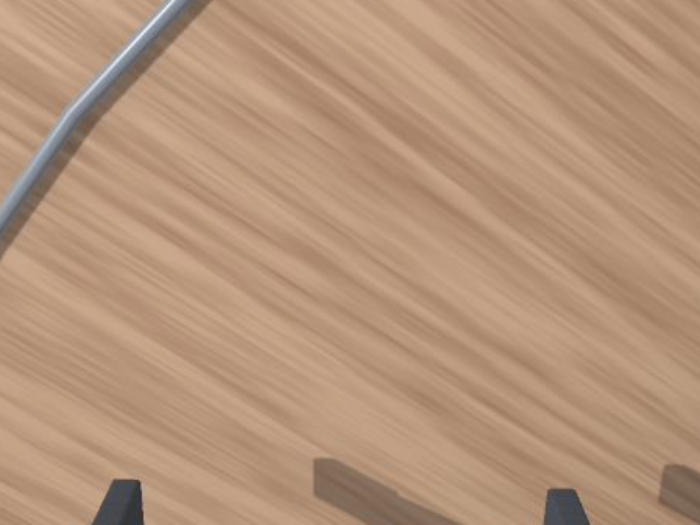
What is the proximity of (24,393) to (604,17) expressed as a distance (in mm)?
156

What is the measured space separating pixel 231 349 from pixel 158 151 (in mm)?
49

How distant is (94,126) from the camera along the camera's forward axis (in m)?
0.174

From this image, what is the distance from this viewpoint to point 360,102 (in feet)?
0.569

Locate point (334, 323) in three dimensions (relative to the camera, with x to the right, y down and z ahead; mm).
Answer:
(-4, 14, 191)

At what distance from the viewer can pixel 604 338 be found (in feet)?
0.633

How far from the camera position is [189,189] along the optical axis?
0.179 m

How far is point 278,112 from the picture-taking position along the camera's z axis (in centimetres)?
17.4

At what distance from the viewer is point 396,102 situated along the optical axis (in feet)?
0.569

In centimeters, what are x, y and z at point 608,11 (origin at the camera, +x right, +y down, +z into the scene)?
(5.3, -5.1, 16.8)

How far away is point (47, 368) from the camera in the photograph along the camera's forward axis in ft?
0.636

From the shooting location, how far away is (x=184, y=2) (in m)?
0.163

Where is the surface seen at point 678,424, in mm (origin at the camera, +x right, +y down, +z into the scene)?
(81, 40, 201)

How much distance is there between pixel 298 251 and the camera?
18.5 cm
